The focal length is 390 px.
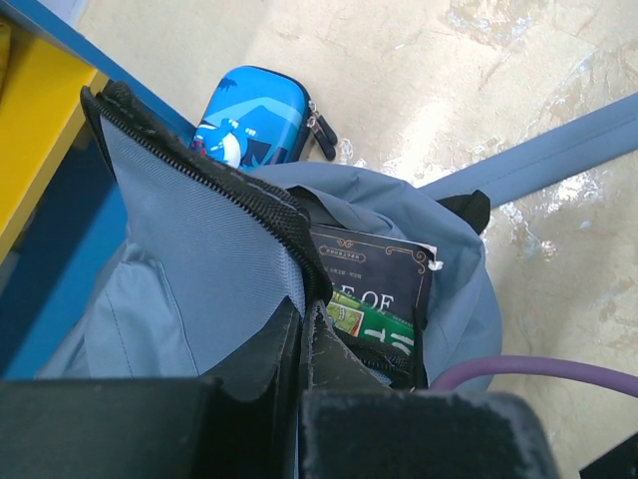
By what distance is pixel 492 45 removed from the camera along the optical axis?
36.0 centimetres

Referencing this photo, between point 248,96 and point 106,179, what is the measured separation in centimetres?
18.5

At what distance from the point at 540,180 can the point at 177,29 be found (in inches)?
16.09

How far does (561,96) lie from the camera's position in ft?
1.127

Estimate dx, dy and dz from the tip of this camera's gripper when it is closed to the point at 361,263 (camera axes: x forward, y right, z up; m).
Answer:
(0.161, 0.037, 0.008)

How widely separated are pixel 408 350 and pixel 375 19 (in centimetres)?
31.9

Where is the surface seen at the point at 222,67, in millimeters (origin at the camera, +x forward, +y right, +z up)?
(412, -110, 187)

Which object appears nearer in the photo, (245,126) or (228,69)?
(245,126)

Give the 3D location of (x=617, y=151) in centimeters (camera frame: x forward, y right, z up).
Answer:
(32.9, 25.0, 7.8)

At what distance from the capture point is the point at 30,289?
16.18 inches

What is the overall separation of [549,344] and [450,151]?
18.7cm

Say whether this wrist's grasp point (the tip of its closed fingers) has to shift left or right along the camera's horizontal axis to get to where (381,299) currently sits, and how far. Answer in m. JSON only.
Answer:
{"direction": "right", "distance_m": 0.051}

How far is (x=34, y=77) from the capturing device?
27.7cm

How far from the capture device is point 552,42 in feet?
1.151

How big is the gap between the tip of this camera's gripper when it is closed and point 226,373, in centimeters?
7.1

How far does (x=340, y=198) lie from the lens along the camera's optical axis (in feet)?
1.116

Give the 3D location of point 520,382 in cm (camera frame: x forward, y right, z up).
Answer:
(32.2, 16.3, -11.7)

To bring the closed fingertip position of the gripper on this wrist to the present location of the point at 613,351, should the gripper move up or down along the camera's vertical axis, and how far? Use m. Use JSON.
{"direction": "down", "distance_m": 0.064}

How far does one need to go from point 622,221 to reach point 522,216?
79 millimetres

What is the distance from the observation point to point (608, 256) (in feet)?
1.053

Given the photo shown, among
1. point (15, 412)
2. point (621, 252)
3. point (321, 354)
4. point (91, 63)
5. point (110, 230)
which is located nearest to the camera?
point (15, 412)

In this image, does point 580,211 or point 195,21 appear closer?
point 580,211

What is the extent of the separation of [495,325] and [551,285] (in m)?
0.062

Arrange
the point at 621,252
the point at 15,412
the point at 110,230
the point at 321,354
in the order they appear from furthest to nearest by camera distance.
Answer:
the point at 110,230
the point at 621,252
the point at 321,354
the point at 15,412

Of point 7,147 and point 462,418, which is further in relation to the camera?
point 7,147

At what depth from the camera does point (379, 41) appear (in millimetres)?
382

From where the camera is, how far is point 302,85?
1.283ft
